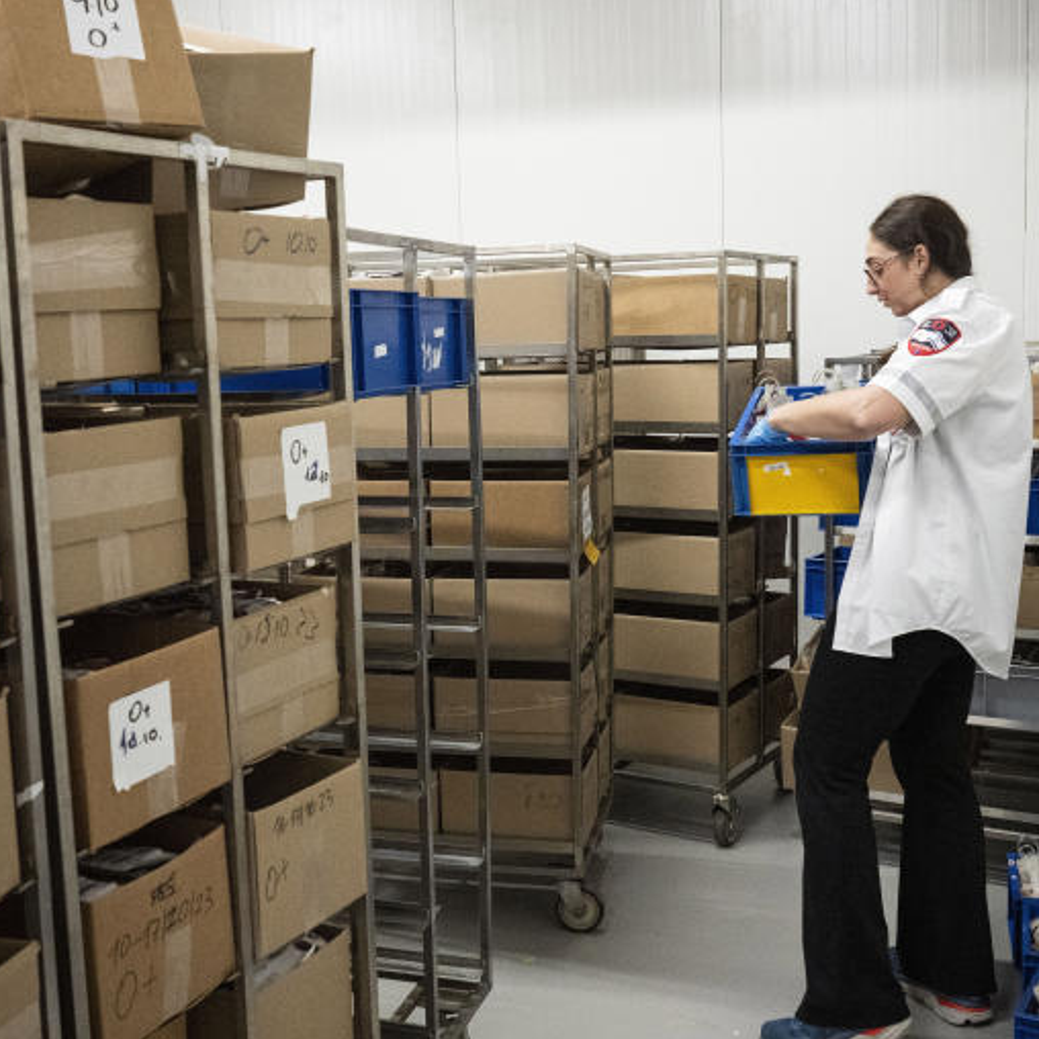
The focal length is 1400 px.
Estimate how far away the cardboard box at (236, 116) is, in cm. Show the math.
Opposite edges: (231, 35), (231, 210)
True size ≈ 26.3 cm
Apparent size = 210 - 35 = 175 px
Depth = focal length × true size / apparent size = 1400 × 26.3 / 175 = 210.4 cm
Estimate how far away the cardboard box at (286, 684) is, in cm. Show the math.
Opposite edges: (283, 584), (288, 745)
True size ≈ 25.2 cm
Apparent size = √((288 - 283)² + (745 - 584)²) = 161 px
Depth = focal length × true size / apparent size = 1400 × 25.2 / 161 = 219.1 cm
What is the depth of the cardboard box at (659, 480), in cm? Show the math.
Opposite edges: (612, 479), (720, 482)
True size ≈ 33.1 cm
Apparent size = √((720 - 612)² + (482 - 479)²) = 108 px
Depth = focal length × true size / apparent size = 1400 × 33.1 / 108 = 429.1 cm
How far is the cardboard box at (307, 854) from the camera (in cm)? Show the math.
Opposite edges: (290, 750), (298, 939)
True size ≈ 30.2 cm
Apparent size = √((298 - 290)² + (939 - 750)²) = 189 px
Depth = focal length × true size / apparent size = 1400 × 30.2 / 189 = 223.7 cm
